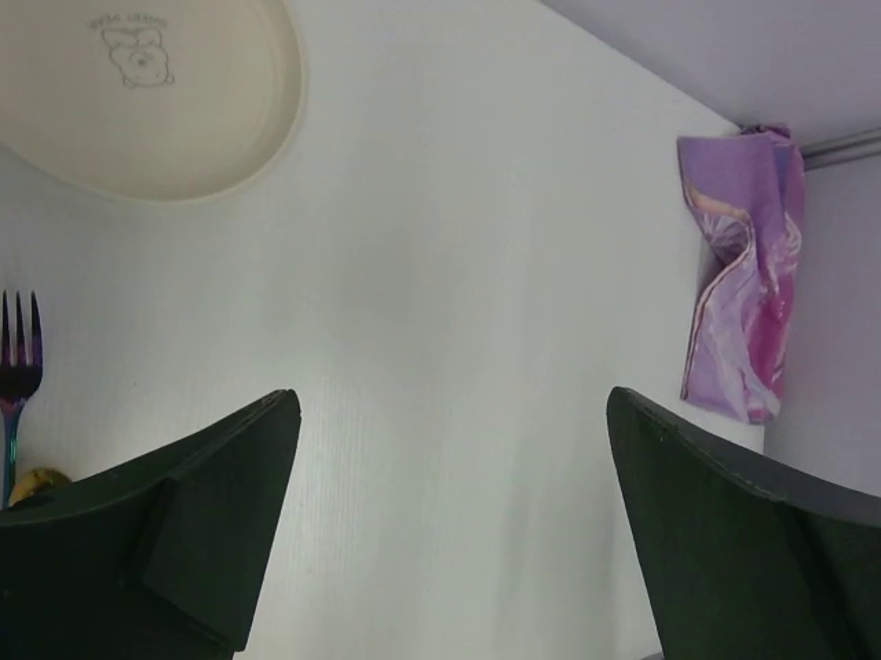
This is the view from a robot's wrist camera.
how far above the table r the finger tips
About 26.5 cm.
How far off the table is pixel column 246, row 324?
About 0.0 cm.
